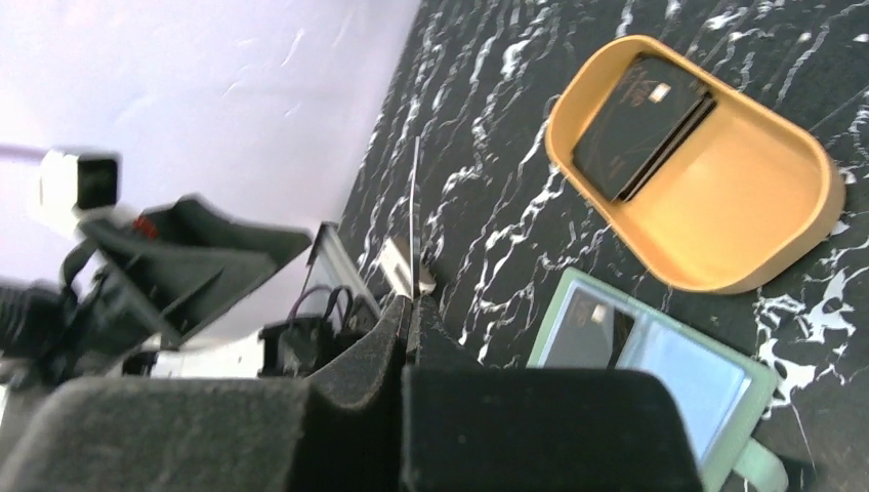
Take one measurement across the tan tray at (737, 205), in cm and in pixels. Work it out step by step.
Real size ≈ 19.2 cm
Edge pixels: (559, 99), (808, 251)
Size in pixels = √((808 - 559)² + (251 - 99)²) = 292 px
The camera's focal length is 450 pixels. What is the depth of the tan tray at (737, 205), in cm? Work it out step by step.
Distance = focal length · real size / size in pixels = 450 · 19.2 / 292 = 29.6 cm
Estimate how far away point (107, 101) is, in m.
0.575
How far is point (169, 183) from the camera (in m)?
0.660
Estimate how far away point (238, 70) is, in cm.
62.4
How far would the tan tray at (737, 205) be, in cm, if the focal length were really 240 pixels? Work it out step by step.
Distance = focal length · real size / size in pixels = 240 · 19.2 / 292 = 15.8 cm
